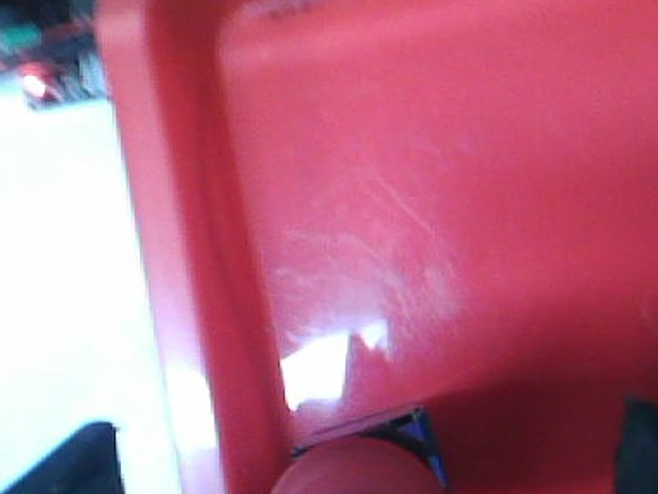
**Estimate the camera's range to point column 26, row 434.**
26.3 cm

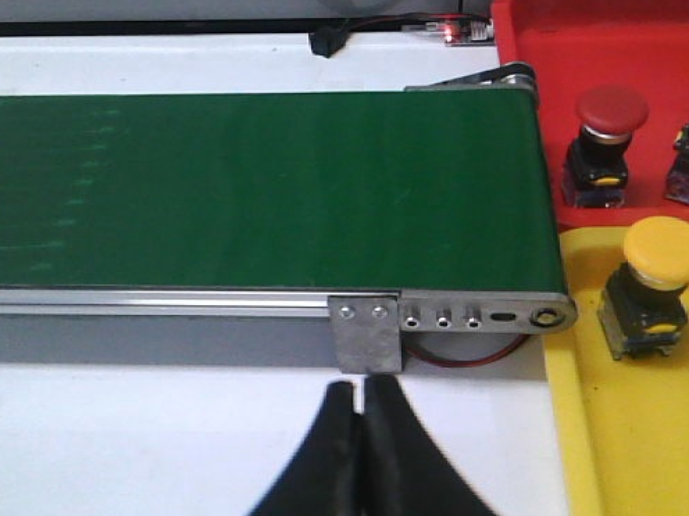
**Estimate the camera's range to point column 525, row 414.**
34.5 cm

